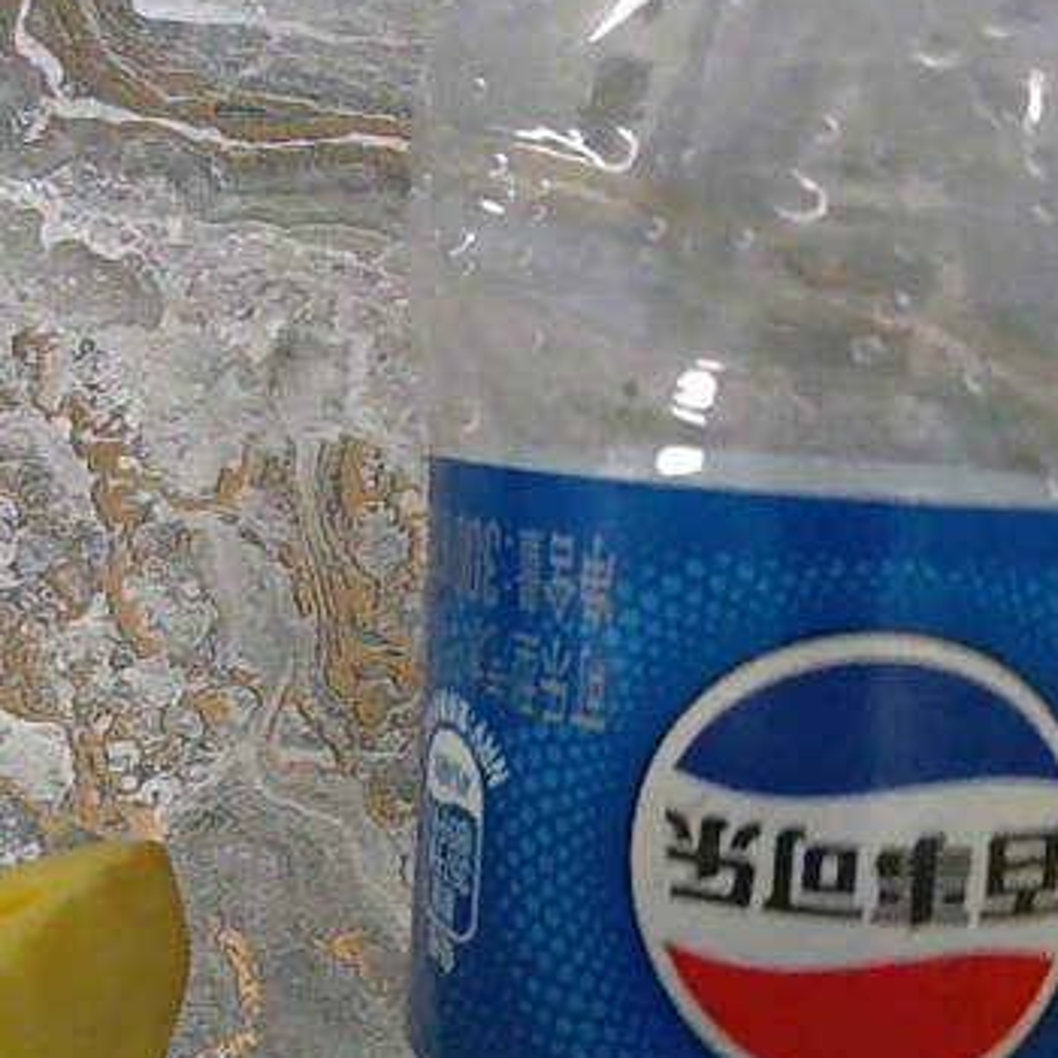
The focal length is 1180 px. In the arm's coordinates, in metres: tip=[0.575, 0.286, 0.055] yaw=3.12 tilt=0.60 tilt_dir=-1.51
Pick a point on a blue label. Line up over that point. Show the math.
Blue label: pixel (805, 820)
Where the gripper would land: (670, 892)
Error right in the image ≈ 0.009 m
Error up in the image ≈ 0.010 m
Image right, in the arm's axes = (cos(yaw), sin(yaw)) = (cos(3.12), sin(3.12)) = (-1.000, 0.022)
Image up, in the arm's axes = (-sin(yaw), cos(yaw)) = (-0.022, -1.000)
Move = error right · image right + error up · image up = 0.009 · (-1.000, 0.022) + 0.010 · (-0.022, -1.000) = (-0.009, -0.010) m
New position = tip + move = (0.575, 0.286) + (-0.009, -0.010) = (0.566, 0.276) m
Length of the move = √((-0.009)² + (-0.010)²) = 0.013 m
Lined up already (within 0.02 m)? 0.013 < 0.02, so yes
